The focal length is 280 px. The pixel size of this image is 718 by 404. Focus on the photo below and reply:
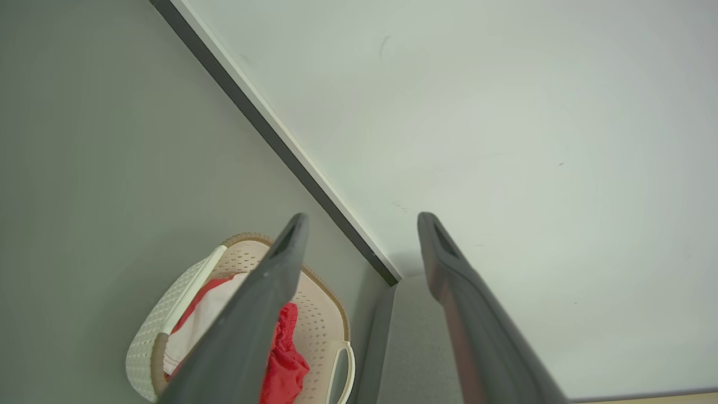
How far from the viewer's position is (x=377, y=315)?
27.98 inches

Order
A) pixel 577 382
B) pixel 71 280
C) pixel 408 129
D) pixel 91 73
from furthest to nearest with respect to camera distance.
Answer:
pixel 577 382
pixel 408 129
pixel 91 73
pixel 71 280

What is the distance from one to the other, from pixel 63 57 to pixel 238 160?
0.30m

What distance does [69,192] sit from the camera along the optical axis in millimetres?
339

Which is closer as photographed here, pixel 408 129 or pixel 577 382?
pixel 408 129

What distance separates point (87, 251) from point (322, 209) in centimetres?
50.8

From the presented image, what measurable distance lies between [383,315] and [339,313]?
242 millimetres

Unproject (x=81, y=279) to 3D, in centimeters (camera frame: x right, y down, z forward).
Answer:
(-34.3, 10.6, 32.3)

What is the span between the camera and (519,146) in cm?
57.0

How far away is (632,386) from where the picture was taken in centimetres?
121.9

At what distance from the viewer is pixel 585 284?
2.626 ft

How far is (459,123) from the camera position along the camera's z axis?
0.56m

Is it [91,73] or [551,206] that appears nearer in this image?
[91,73]

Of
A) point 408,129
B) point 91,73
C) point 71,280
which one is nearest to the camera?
point 71,280

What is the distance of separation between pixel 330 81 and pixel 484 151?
355mm

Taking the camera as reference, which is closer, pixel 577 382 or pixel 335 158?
pixel 335 158

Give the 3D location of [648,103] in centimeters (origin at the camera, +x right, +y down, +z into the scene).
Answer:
(53.4, -16.7, 47.3)

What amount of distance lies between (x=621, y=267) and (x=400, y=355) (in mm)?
677

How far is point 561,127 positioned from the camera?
0.53m

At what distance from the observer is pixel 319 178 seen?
0.70 m

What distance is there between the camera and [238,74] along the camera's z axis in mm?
558

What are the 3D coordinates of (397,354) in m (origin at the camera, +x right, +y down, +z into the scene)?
(0.086, 0.351, 0.594)

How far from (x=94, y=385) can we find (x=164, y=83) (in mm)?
477
